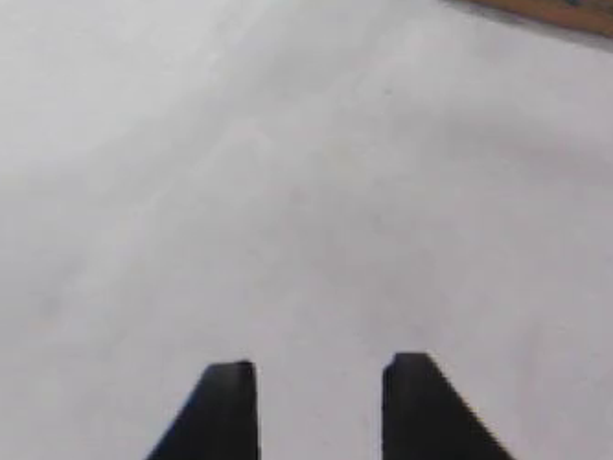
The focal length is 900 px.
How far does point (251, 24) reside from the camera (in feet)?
1.75

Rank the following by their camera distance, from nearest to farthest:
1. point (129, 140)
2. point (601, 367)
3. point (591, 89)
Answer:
point (601, 367) → point (591, 89) → point (129, 140)

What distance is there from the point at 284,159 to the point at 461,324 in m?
0.14

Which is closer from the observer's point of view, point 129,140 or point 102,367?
point 102,367

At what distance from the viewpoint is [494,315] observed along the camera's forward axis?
399mm

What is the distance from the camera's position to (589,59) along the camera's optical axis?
0.44 m

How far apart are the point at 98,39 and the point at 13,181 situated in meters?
0.11

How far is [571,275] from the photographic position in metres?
0.40

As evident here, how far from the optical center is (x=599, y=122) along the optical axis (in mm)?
422

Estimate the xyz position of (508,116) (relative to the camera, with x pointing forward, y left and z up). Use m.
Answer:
(0.442, -0.099, 0.056)

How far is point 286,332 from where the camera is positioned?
1.416 feet

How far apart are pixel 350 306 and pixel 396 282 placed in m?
0.02

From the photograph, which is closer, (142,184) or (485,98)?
(485,98)

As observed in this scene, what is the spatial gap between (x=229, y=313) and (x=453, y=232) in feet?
0.38

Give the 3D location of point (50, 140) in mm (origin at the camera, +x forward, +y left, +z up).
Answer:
(550, 156, 54)

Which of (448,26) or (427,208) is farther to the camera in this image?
(448,26)

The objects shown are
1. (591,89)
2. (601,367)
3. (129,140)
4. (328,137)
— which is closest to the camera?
(601,367)

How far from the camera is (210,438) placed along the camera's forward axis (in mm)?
97

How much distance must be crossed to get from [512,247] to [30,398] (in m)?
0.25

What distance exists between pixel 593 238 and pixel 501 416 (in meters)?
0.09

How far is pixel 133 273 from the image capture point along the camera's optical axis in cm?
48.0

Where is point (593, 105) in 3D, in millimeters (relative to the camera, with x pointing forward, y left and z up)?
(427, -136, 59)

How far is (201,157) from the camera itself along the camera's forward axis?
1.641ft
